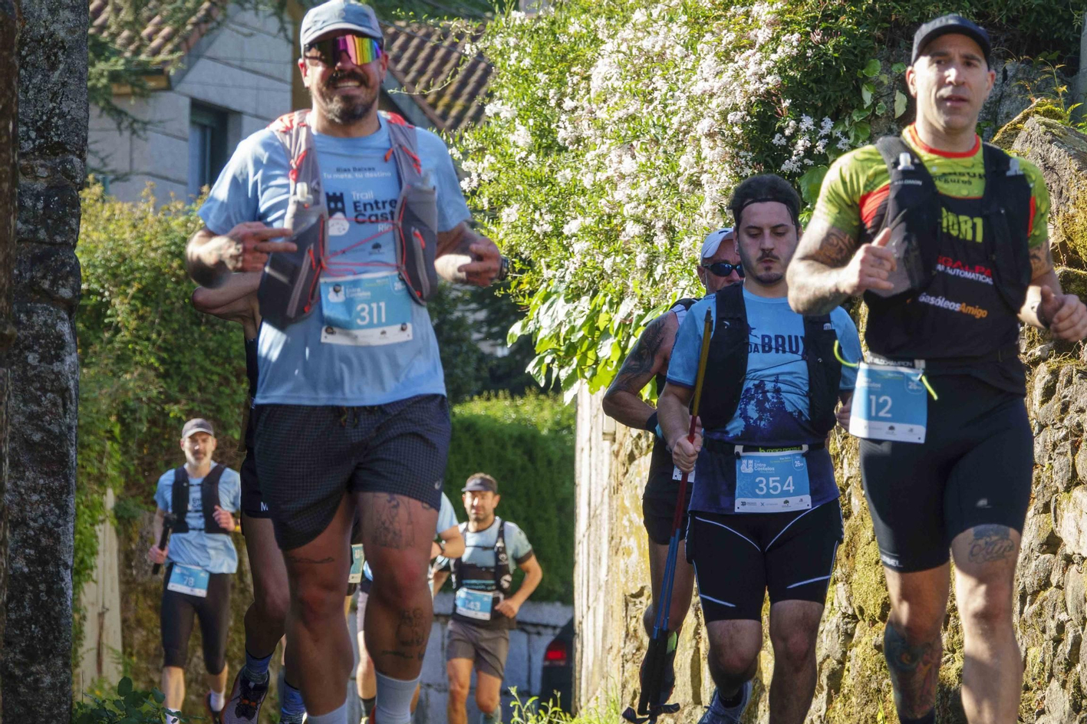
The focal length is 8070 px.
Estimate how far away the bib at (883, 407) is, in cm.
1710.0
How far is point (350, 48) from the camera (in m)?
17.469
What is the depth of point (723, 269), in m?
23.627
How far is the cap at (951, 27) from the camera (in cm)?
1735.0
